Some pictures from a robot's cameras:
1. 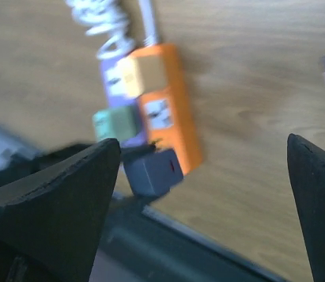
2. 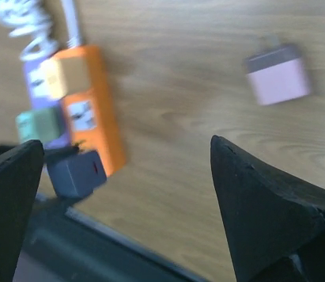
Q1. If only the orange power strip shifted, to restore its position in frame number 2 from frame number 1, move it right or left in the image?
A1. Left.

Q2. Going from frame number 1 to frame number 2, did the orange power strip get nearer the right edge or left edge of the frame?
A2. Left edge.

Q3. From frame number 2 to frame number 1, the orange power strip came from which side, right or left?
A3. Left.

